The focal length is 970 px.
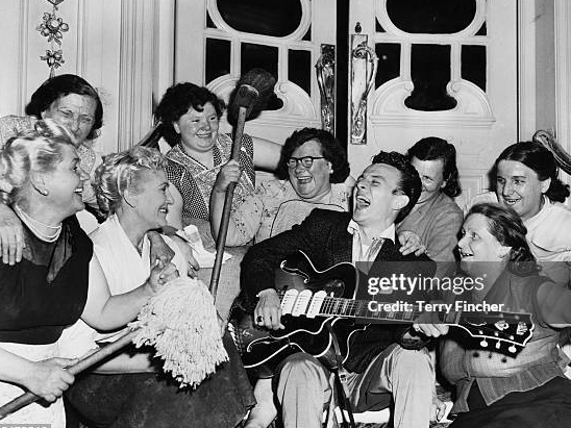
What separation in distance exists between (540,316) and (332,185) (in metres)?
1.03

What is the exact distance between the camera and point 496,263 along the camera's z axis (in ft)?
8.84

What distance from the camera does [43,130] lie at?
2.62 m

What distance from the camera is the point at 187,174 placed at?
11.0 feet

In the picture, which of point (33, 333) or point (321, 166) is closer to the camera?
point (33, 333)

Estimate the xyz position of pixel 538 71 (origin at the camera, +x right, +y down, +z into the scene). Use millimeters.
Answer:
(1044, -590, 4000)

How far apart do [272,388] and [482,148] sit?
1.72 metres

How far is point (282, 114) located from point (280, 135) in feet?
0.31

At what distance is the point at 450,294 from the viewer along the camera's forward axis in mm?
2730

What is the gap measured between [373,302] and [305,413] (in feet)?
1.22

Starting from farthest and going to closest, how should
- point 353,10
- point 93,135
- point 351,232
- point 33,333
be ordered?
point 353,10, point 93,135, point 351,232, point 33,333

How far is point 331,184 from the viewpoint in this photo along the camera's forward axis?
3401 millimetres

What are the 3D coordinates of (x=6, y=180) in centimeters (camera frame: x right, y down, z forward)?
(-72, -9, 252)

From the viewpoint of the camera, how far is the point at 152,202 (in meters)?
2.82

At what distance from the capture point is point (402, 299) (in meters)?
2.68

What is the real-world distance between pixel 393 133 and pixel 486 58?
52 centimetres

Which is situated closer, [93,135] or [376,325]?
[376,325]

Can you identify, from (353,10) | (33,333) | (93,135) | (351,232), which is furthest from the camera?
(353,10)

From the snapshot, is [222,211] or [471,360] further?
[222,211]

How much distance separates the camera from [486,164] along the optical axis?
396 cm

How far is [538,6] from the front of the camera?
4055 mm

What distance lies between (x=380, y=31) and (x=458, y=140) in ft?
1.89

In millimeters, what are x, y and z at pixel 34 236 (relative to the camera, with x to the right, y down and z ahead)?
(-633, 58, 2461)
